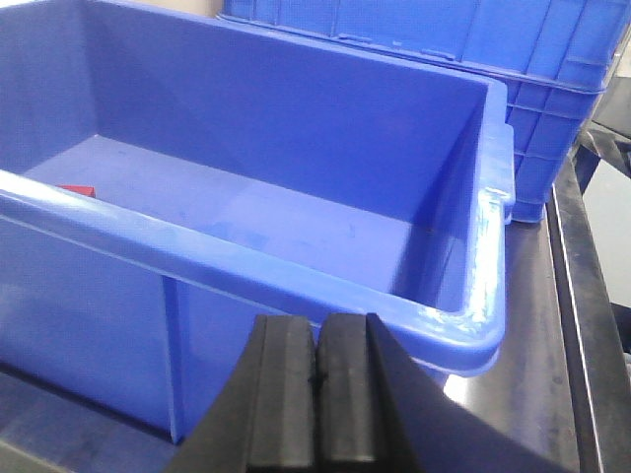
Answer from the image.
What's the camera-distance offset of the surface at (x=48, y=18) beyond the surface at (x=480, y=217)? 26.6 centimetres farther.
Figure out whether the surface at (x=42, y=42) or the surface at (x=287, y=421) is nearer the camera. The surface at (x=287, y=421) is closest.
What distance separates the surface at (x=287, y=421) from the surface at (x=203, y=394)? My estimate is 20.7 centimetres.
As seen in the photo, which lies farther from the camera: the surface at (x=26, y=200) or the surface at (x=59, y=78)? the surface at (x=59, y=78)
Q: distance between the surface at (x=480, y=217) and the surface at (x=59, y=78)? Approximately 49.8 centimetres.
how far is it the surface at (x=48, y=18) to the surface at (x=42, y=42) My estimate is 2.6 centimetres.
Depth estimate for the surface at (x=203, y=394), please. The surface at (x=203, y=394) sits about 26.5 centimetres away.
